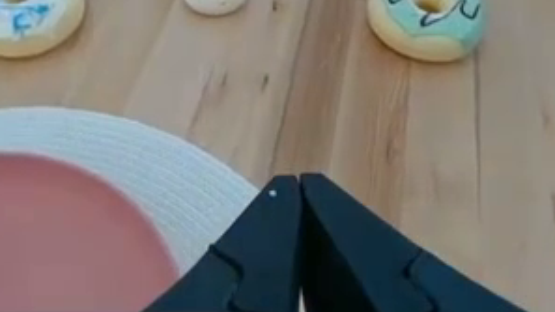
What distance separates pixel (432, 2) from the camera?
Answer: Roughly 42.4cm.
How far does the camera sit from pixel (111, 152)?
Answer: Pixel (111, 152) sits about 34.8cm away.
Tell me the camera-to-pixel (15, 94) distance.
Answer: It's 36.9cm away.
